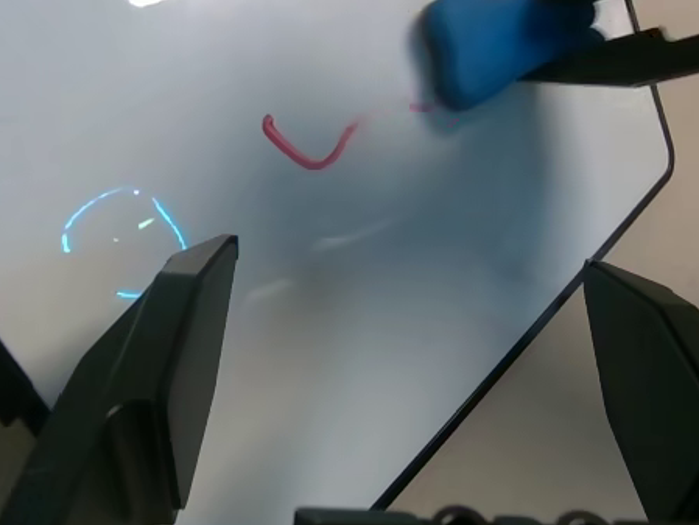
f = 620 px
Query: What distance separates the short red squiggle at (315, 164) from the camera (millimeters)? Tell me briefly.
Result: 197 mm or so.
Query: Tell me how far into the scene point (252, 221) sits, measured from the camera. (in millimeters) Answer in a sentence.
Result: I'd estimate 182 mm.
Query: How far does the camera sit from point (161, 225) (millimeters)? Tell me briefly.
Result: 163 mm.
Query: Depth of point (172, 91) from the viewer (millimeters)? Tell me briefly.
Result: Maybe 164 mm.
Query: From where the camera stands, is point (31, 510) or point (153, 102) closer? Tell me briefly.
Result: Point (31, 510), I think.
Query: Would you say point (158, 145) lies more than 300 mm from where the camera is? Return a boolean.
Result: False
